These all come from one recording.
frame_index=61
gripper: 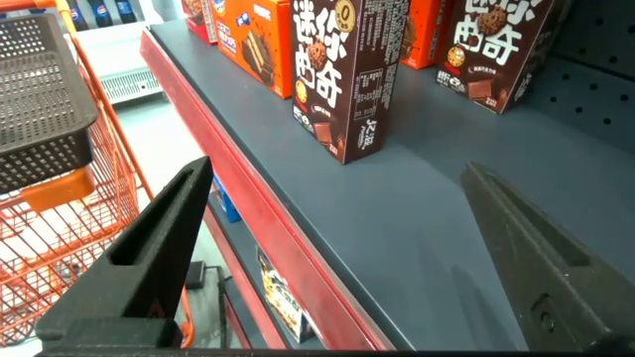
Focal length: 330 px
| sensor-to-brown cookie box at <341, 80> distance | 26.9 cm |
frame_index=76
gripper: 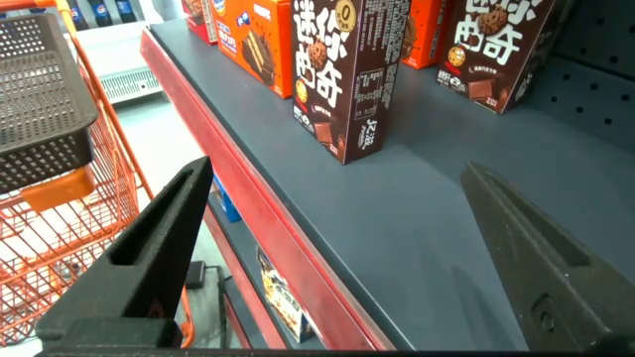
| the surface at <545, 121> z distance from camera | 35.7 cm |
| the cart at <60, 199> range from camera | 46.2 cm |
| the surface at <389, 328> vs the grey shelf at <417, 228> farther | The grey shelf at <417, 228> |
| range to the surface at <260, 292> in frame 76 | 57.2 cm |
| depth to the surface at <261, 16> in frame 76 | 34.5 cm |
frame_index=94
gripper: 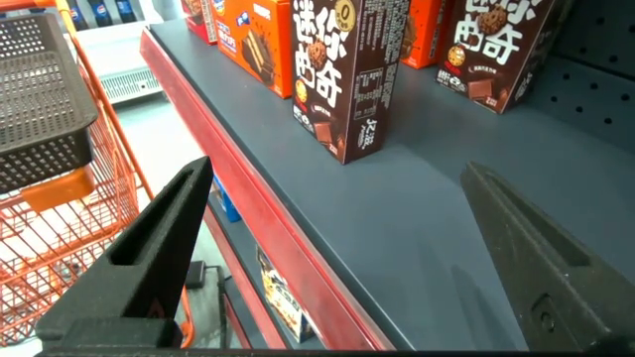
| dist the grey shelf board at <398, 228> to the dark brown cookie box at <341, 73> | 13.3 cm |
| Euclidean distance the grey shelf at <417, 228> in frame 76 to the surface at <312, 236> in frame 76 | 8.2 cm |
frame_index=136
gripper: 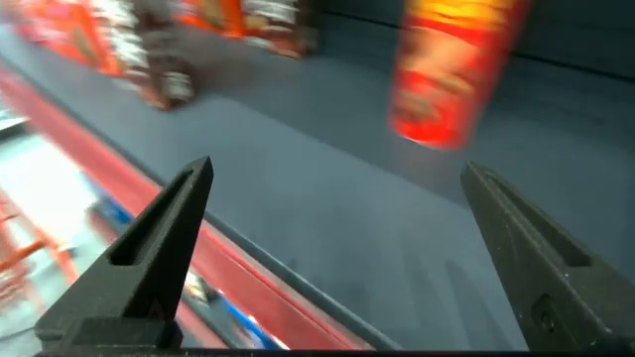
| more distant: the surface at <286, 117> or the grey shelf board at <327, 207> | The surface at <286, 117> |
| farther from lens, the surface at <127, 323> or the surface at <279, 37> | The surface at <279, 37> |
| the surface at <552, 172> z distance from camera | 31.1 cm |
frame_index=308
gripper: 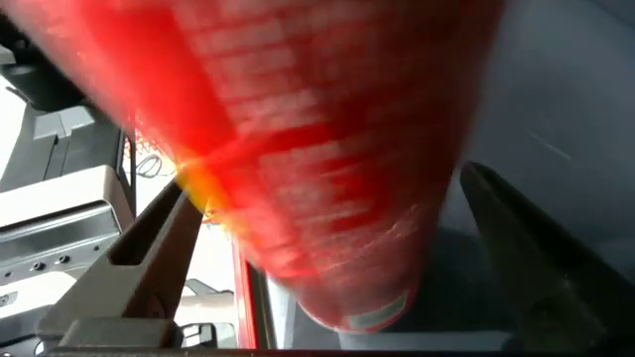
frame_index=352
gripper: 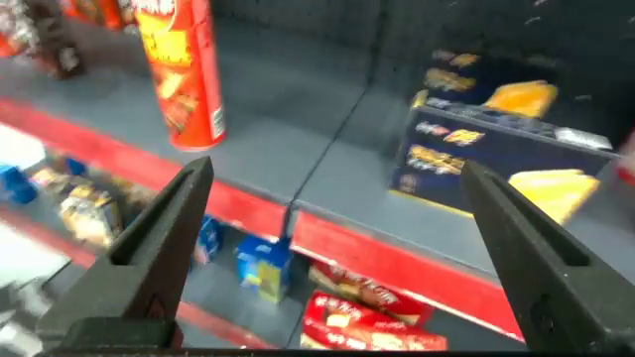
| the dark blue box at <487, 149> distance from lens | 30.4 cm |
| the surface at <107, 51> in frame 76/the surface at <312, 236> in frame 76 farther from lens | The surface at <107, 51> in frame 76 |
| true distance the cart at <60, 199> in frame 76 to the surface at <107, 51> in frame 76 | 139.0 cm |
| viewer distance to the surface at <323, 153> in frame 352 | 40.7 cm |
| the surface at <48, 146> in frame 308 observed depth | 40.4 cm |
